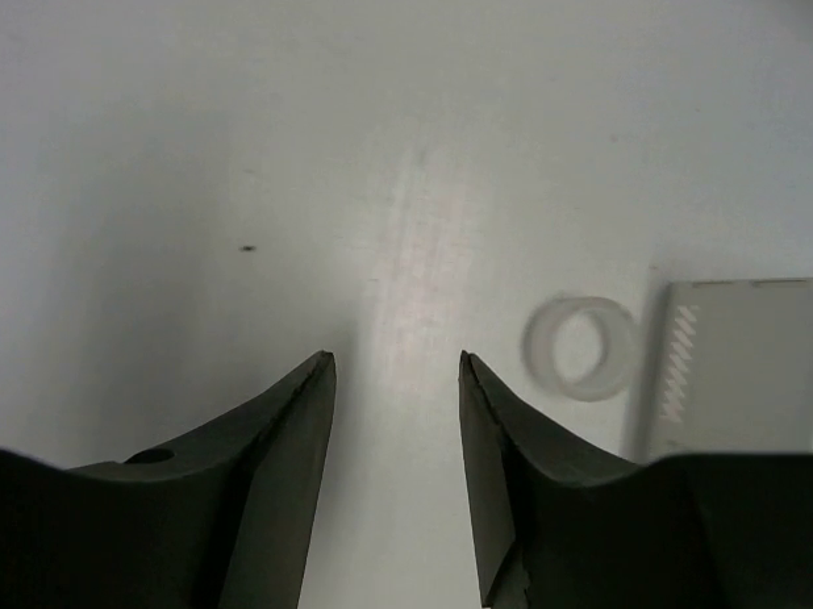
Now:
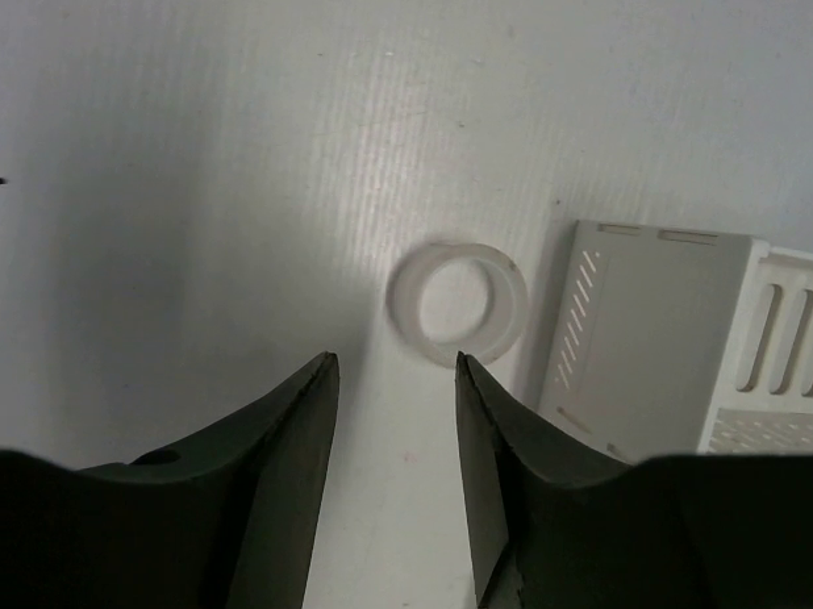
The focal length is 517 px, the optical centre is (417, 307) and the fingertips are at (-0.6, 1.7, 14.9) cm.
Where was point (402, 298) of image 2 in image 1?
[537, 346]
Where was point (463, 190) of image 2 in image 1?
[578, 257]
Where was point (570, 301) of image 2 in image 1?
[668, 349]
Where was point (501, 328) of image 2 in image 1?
[618, 368]
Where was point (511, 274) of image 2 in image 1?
[624, 322]
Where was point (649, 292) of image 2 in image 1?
[747, 332]
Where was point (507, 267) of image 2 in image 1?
[622, 316]
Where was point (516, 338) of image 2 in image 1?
[629, 378]
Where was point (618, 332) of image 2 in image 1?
[722, 368]
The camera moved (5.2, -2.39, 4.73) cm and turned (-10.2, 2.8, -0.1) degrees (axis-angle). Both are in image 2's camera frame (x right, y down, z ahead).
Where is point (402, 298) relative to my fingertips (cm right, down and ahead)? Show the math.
Match in image 1: (537, 346)
Lens distortion: small
Corrected for the turn = (537, 346) rotated by (10.2, -2.8, 0.1) degrees = (511, 254)
Parallax in x = 511 - 402 = 109 px
Pixels from centre = 511 - 417 = 94 px
Depth = (focal length × move right - pixels from centre × move ahead) / parallax = (517 × 5.2 - 94 × 4.73) / 109 = (2688.4 - 444.62) / 109 = 2243.78 / 109 = 20.6 cm
Right of the camera = (x - centre x) × depth / focal length = (402 - 417) × 20.6 / 517 = -0.6 cm
Down from the camera = (y - centre y) × depth / focal length = (298 - 307) × 20.6 / 517 = -0.4 cm
From the fingertips = (right, down, depth) - fingertips = (-0.6, -0.4, 20.6) - (-0.6, 1.7, 14.9) = (0.0, -2.1, 5.7) cm
Between the fingers? no
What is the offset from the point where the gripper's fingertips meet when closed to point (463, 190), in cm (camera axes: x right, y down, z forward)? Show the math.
Match in image 1: (578, 257)
Lens distortion: small
Corrected for the turn = (578, 257) rotated by (10.2, -2.8, 0.1) degrees = (556, 163)
Parallax in x = 556 - 463 = 93 px
Pixels from centre = 556 - 417 = 139 px
Depth = (focal length × move right - pixels from centre × move ahead) / parallax = (517 × 5.2 - 139 × 4.73) / 93 = (2688.4 - 657.47) / 93 = 2030.93 / 93 = 21.8 cm
Right of the camera = (x - centre x) × depth / focal length = (463 - 417) × 21.8 / 517 = 1.9 cm
Down from the camera = (y - centre y) × depth / focal length = (190 - 307) × 21.8 / 517 = -4.9 cm
From the fingertips = (right, down, depth) - fingertips = (1.9, -4.9, 21.8) - (-0.6, 1.7, 14.9) = (2.5, -6.6, 6.9) cm
Between the fingers? no
